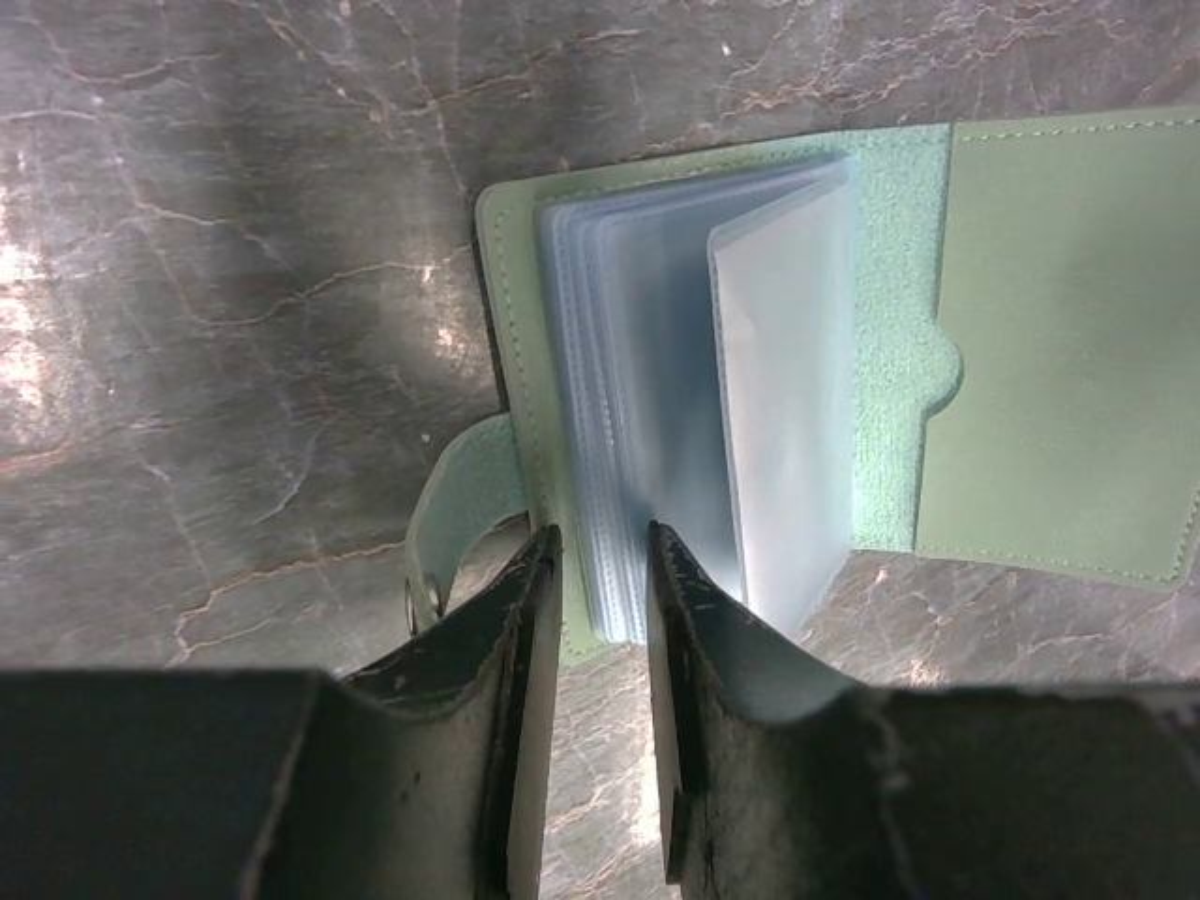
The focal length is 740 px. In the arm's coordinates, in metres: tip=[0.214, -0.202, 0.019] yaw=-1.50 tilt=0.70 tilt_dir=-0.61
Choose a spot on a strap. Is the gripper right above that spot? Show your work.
Strap: at (473, 492)
Where the gripper would land: (582, 532)
Offset right in the picture ~ -0.022 m
Offset up in the picture ~ 0.013 m
Picture right, in the arm's axes = (cos(yaw), sin(yaw)) = (cos(-1.50), sin(-1.50)) = (0.071, -0.997)
Picture up, in the arm's axes = (-sin(yaw), cos(yaw)) = (0.997, 0.071)
Move = offset right * picture right + offset up * picture up = -0.022 * (0.071, -0.997) + 0.013 * (0.997, 0.071) = (0.011, 0.023) m
Target = tip + move = (0.214, -0.202) + (0.011, 0.023) = (0.225, -0.179) m
Distance to move = sqrt(0.011**2 + 0.023**2) = 0.025 m
Lined up (within 0.02 m)? 0.025 >= 0.02, so no
